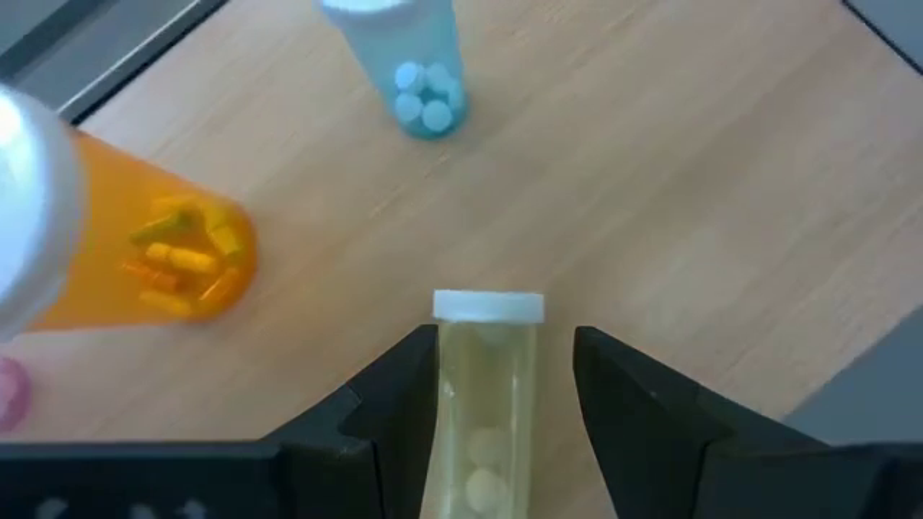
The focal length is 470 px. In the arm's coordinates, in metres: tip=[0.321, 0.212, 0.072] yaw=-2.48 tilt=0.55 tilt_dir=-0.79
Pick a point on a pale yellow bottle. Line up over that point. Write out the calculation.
Pale yellow bottle: pixel (482, 411)
Going straight down, the gripper lands at: (508, 346)
Offset right in the image ≈ -0.006 m
Offset up in the image ≈ -0.016 m
Image right, in the arm's axes = (cos(yaw), sin(yaw)) = (cos(-2.48), sin(-2.48)) = (-0.789, -0.614)
Image up, in the arm's axes = (-sin(yaw), cos(yaw)) = (0.614, -0.789)
Move = offset right × image right + offset up × image up = -0.006 × (-0.789, -0.614) + (-0.016) × (0.614, -0.789) = (-0.005, 0.016) m
Goal = tip + move = (0.321, 0.212) + (-0.005, 0.016) = (0.316, 0.228) m
Distance to move = √((-0.005)² + 0.016²) = 0.017 m
Lined up before the move (within 0.02 m)? 0.017 < 0.02, so yes
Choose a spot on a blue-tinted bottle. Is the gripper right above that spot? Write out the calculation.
Blue-tinted bottle: pixel (411, 65)
Going straight down, the gripper lands at: (508, 346)
Offset right in the image ≈ -0.020 m
Offset up in the image ≈ 0.060 m
Image right, in the arm's axes = (cos(yaw), sin(yaw)) = (cos(-2.48), sin(-2.48)) = (-0.789, -0.614)
Image up, in the arm's axes = (-sin(yaw), cos(yaw)) = (0.614, -0.789)
Move = offset right × image right + offset up × image up = -0.020 × (-0.789, -0.614) + 0.060 × (0.614, -0.789) = (0.053, -0.035) m
Goal = tip + move = (0.321, 0.212) + (0.053, -0.035) = (0.374, 0.177) m
Distance to move = √(0.053² + (-0.035)²) = 0.064 m
Lined up (within 0.02 m)? 0.064 ≥ 0.02, so no
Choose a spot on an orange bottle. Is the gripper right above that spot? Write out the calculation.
Orange bottle: pixel (137, 260)
Going straight down, the gripper lands at: (508, 346)
Offset right in the image ≈ -0.078 m
Offset up in the image ≈ 0.018 m
Image right, in the arm's axes = (cos(yaw), sin(yaw)) = (cos(-2.48), sin(-2.48)) = (-0.789, -0.614)
Image up, in the arm's axes = (-sin(yaw), cos(yaw)) = (0.614, -0.789)
Move = offset right × image right + offset up × image up = -0.078 × (-0.789, -0.614) + 0.018 × (0.614, -0.789) = (0.073, 0.034) m
Goal = tip + move = (0.321, 0.212) + (0.073, 0.034) = (0.394, 0.246) m
Distance to move = √(0.073² + 0.034²) = 0.081 m
Lined up (within 0.02 m)? 0.081 ≥ 0.02, so no
